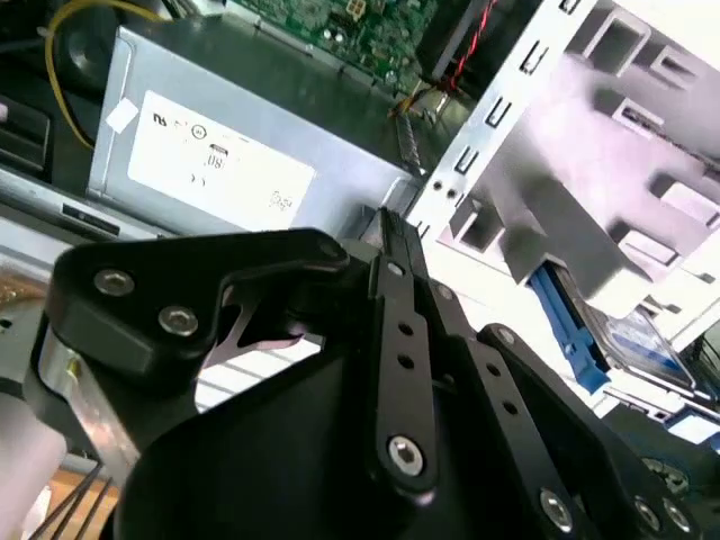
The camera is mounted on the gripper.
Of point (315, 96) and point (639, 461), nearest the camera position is point (639, 461).
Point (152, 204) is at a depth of 21 cm.
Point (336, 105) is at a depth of 23 cm.
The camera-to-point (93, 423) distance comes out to 8 cm.
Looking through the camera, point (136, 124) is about 19 cm away.
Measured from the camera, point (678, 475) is 179 cm away.
